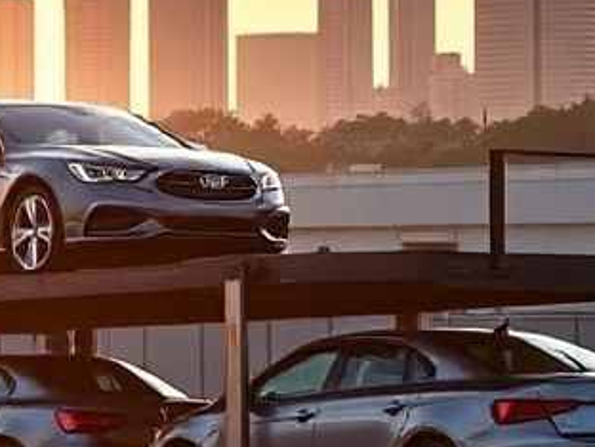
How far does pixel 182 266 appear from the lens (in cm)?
2161

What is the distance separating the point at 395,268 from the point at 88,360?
432 centimetres

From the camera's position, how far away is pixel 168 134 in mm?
24264

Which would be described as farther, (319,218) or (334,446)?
(319,218)

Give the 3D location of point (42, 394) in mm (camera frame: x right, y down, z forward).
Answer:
(-1812, 1215, 23497)

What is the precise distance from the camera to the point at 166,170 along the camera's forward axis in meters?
22.8

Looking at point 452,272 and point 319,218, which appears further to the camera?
point 319,218

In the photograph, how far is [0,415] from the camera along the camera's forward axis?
23.6m

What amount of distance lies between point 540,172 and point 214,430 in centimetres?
3536

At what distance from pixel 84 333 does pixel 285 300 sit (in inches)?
197

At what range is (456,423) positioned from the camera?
66.8 feet

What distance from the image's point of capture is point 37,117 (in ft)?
78.0

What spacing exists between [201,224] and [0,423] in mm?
2176

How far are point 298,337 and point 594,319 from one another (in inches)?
227

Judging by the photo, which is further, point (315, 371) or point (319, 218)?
point (319, 218)

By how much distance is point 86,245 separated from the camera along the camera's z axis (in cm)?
2250

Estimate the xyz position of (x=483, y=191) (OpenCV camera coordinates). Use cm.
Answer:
(324, -55, 5791)

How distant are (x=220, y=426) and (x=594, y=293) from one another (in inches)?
104

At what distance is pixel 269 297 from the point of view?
22360mm

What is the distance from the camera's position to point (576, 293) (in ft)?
72.1

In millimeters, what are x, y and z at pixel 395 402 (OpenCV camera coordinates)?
(617, 1121, 20811)
